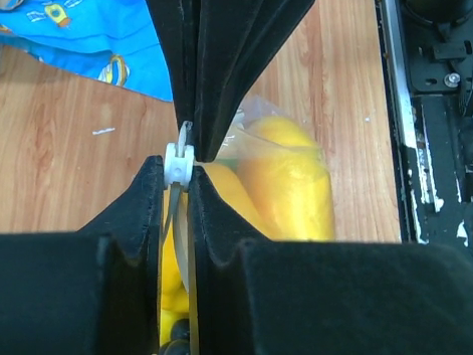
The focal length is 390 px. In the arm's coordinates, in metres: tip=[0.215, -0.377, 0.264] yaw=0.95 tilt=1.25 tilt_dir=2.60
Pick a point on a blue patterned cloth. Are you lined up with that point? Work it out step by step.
Blue patterned cloth: at (82, 21)
Going straight down, the gripper lands at: (176, 170)
Gap right in the image ~ -0.167 m
Gap up in the image ~ 0.227 m
Image right, in the arm's axes = (cos(yaw), sin(yaw)) = (cos(0.95), sin(0.95)) = (0.582, 0.813)
Image up, in the arm's axes = (-sin(yaw), cos(yaw)) = (-0.813, 0.582)
Move = gap right * image right + gap up * image up = -0.167 * (0.582, 0.813) + 0.227 * (-0.813, 0.582) = (-0.282, -0.004) m
Goal = tip + move = (0.215, -0.377) + (-0.282, -0.004) = (-0.067, -0.381) m
Distance to move = sqrt((-0.282)**2 + (-0.004)**2) = 0.282 m
Lined up (within 0.02 m)? 0.282 >= 0.02, so no
